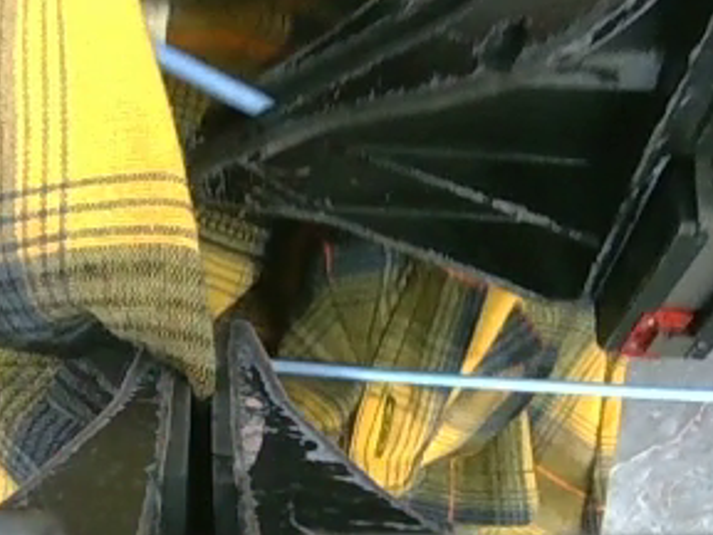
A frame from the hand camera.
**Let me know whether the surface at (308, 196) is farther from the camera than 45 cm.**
no

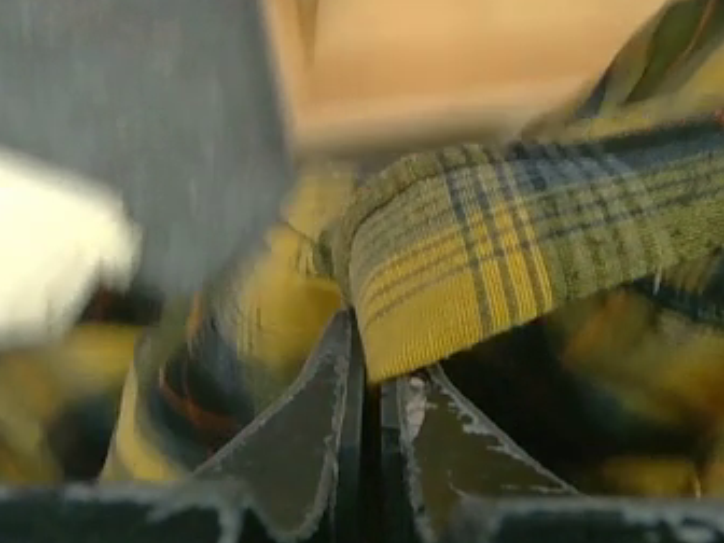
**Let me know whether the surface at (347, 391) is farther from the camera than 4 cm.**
yes

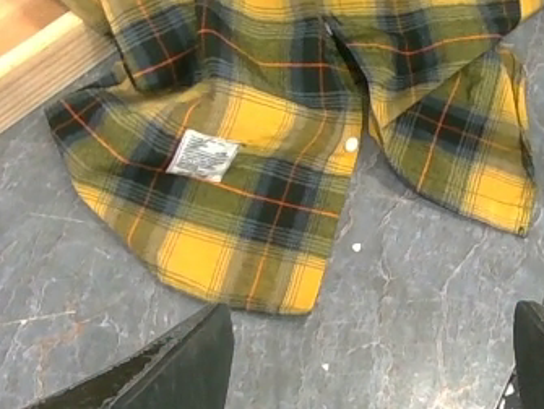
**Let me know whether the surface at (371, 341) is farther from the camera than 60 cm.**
no

